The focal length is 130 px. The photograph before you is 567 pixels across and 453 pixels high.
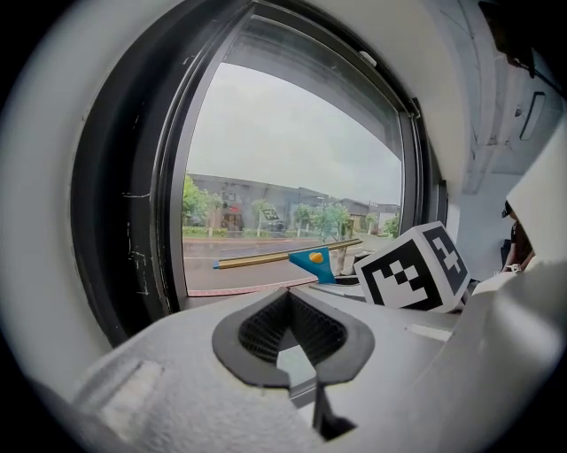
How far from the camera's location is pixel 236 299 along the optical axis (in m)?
0.082

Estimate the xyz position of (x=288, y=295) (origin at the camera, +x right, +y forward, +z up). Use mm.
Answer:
(2, 96, -56)

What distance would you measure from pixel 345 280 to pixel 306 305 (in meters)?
0.165

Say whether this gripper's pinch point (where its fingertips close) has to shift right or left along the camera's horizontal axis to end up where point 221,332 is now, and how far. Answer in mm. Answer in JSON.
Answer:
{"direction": "left", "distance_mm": 38}

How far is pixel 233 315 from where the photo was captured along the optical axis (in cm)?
6.3

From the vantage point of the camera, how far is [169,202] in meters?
0.123

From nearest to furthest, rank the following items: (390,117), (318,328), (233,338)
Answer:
(233,338) < (318,328) < (390,117)

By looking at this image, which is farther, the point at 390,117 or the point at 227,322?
the point at 390,117

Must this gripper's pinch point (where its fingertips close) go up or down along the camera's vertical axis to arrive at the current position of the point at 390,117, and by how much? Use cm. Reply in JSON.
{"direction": "up", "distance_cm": 54.7}

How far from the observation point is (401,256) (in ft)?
0.302

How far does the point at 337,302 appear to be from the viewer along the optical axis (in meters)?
0.076

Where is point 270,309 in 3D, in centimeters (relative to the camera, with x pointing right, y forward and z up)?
(-1.0, 7.9, -5.6)

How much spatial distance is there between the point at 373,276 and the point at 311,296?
0.220 ft

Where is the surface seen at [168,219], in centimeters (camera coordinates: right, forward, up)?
(-13.3, 12.5, 0.5)

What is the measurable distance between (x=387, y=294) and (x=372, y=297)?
15 mm

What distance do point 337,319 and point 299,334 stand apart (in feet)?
0.153

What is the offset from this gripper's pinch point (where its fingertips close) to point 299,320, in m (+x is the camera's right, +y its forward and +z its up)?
(0.003, -0.025, -0.017)

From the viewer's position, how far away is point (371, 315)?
5.7cm

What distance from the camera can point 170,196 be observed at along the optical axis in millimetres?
124

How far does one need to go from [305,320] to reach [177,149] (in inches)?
8.35

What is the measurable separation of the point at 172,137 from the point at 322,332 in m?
0.222

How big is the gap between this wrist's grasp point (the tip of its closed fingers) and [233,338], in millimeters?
71

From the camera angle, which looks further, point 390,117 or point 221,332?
point 390,117

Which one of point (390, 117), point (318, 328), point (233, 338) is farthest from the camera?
point (390, 117)

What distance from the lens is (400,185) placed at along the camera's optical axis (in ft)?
1.589

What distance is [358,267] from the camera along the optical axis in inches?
4.67
